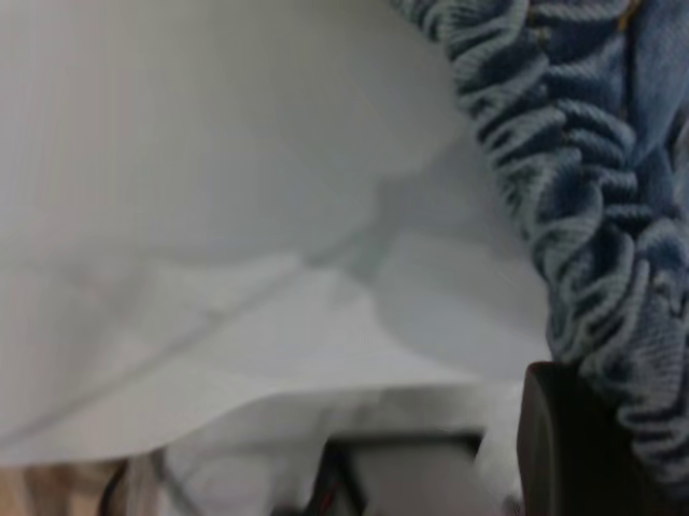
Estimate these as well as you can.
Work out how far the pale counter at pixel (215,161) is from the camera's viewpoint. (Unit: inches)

Around 7.9 inches

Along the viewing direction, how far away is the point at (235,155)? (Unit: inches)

Around 7.9 inches

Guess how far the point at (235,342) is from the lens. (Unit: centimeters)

Around 23.1 centimeters

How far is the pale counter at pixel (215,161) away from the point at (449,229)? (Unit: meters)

Around 0.088 meters

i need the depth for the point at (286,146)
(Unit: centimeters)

Around 20.5 centimeters

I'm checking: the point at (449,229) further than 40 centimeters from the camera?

No

